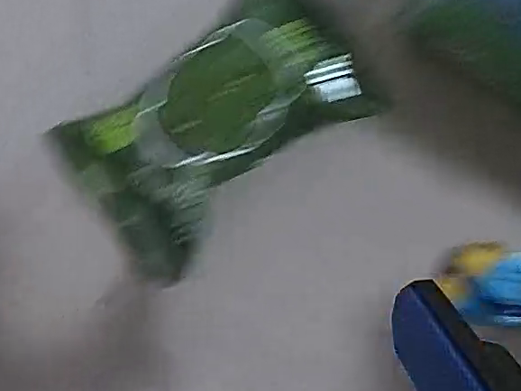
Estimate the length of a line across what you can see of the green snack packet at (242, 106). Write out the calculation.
Real size: about 13.8 cm
Edges: (103, 213), (342, 30)
Size in pixels = sqrt((342 - 103)^2 + (213 - 30)^2) = 301 px
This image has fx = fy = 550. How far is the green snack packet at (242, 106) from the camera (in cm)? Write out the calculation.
Distance = focal length * real size / size in pixels = 550 * 13.8 / 301 = 25.2 cm
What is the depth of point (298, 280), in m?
0.24
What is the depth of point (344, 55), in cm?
24.7
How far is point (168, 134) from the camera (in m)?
0.23
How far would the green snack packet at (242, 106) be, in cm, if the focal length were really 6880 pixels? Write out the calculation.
Distance = focal length * real size / size in pixels = 6880 * 13.8 / 301 = 315.4 cm
